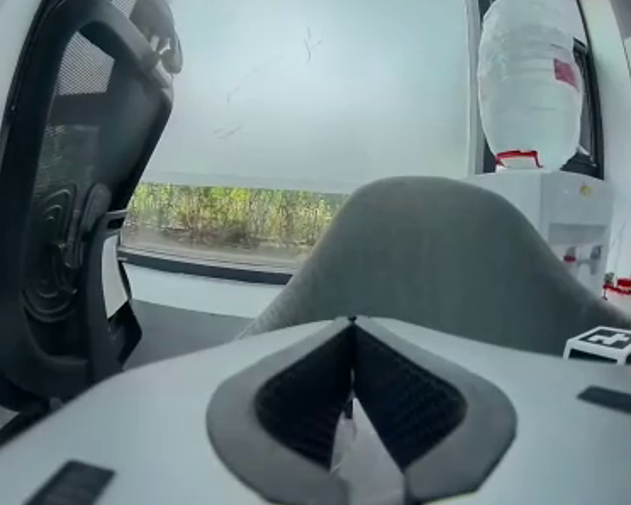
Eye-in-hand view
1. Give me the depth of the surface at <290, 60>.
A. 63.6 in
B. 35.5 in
B. 35.5 in
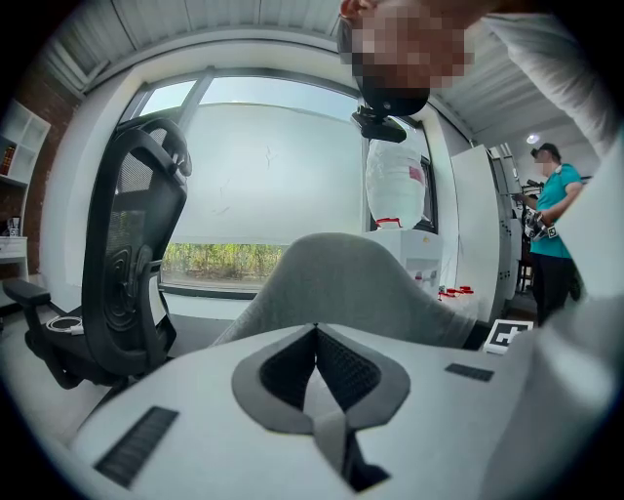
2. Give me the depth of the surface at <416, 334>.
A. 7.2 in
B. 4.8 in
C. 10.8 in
C. 10.8 in
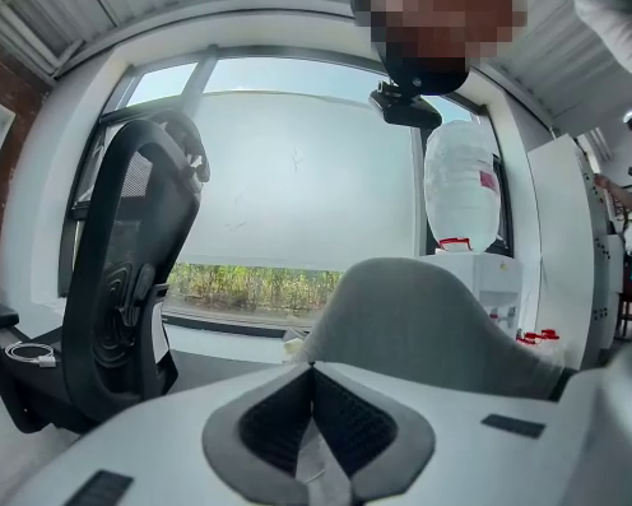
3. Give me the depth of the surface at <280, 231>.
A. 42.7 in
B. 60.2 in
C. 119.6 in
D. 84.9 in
A. 42.7 in
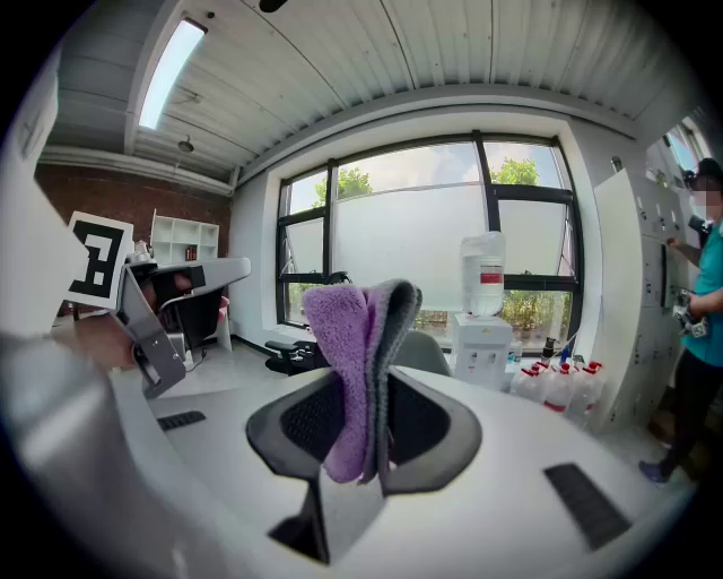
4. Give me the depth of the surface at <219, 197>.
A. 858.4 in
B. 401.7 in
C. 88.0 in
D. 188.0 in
C. 88.0 in
